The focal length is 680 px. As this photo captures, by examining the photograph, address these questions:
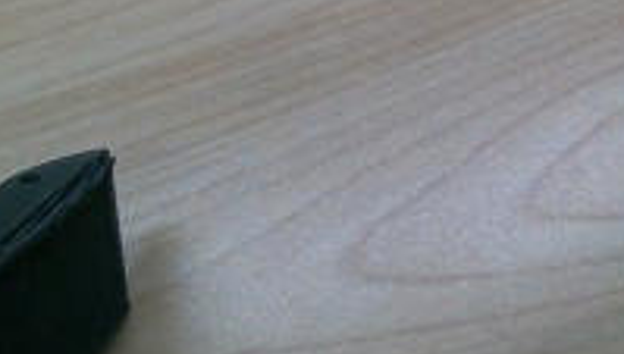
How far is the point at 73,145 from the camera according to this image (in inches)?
4.43

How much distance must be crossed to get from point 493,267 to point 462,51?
3.8 cm

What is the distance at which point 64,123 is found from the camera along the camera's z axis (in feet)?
0.38

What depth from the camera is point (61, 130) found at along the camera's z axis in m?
0.11

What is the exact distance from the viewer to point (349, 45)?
0.380 feet

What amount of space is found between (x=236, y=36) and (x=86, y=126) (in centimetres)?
2.9

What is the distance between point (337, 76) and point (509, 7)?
0.03m

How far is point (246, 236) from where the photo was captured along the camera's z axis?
0.341 feet

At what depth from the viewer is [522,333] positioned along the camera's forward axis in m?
0.09

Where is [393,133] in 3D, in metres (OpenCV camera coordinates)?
(0.013, -0.007, 0.108)

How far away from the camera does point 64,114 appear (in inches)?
4.53

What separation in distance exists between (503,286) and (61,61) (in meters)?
0.08

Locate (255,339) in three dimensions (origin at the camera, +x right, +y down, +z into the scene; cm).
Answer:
(-0.8, 2.3, 9.8)

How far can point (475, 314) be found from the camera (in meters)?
0.10

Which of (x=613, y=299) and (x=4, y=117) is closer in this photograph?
(x=613, y=299)

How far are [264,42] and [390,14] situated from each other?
0.88 inches

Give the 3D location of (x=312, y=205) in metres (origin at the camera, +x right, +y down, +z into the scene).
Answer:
(0.000, 0.004, 0.105)

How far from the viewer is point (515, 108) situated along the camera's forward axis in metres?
0.11

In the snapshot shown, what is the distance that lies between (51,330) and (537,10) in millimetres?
90
